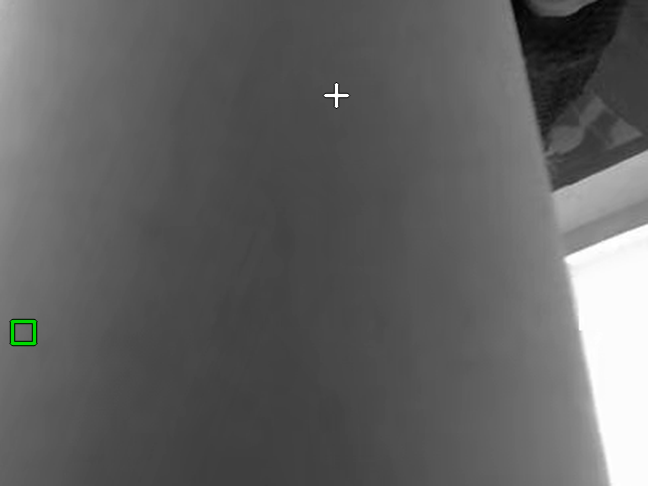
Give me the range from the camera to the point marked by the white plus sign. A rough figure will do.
0.05 meters

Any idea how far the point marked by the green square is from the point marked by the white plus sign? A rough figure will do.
0.03 meters

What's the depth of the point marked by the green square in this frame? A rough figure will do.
0.05 meters

